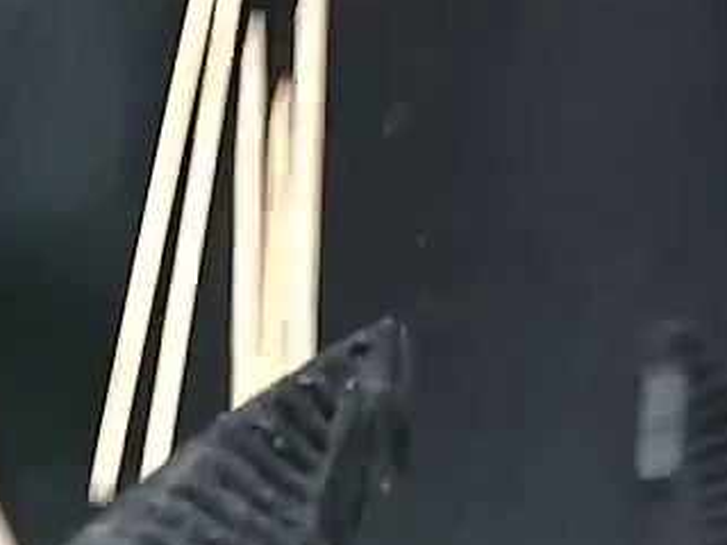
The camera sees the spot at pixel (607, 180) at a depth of 23.0 cm.
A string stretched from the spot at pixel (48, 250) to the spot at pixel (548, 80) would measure 12.1 cm.
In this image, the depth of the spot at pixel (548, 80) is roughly 23.1 cm.
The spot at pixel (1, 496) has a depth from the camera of 24.7 cm.
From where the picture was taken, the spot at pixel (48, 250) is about 24.5 cm away.
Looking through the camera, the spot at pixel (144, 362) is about 24.3 cm away.
